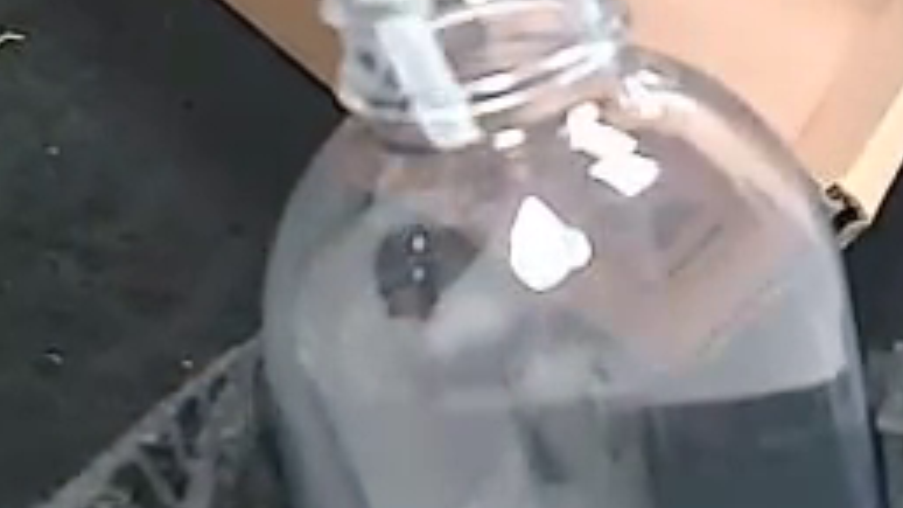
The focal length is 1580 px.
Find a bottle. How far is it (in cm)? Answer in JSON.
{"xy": [561, 352], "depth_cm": 10.5}
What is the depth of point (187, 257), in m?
0.23
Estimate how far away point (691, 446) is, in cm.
10.7
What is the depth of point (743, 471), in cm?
10.8
